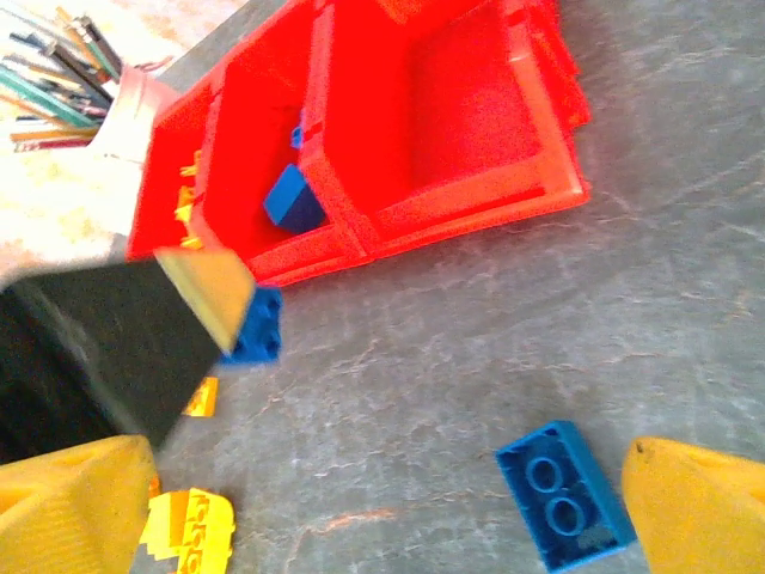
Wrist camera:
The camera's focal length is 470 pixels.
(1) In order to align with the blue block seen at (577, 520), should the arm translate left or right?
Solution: Right.
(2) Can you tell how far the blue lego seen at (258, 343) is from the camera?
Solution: About 0.171 metres.
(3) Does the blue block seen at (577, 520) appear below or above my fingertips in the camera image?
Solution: Below.
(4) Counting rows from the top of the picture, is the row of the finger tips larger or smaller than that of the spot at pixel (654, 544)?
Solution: Smaller.
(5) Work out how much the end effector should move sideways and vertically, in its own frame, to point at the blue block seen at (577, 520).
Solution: 0.072 metres to the right, 0.086 metres down.
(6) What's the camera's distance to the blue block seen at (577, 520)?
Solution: About 0.176 metres.
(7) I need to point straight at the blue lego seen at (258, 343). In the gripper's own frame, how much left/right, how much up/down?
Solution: 0.047 metres to the left, 0.022 metres down.
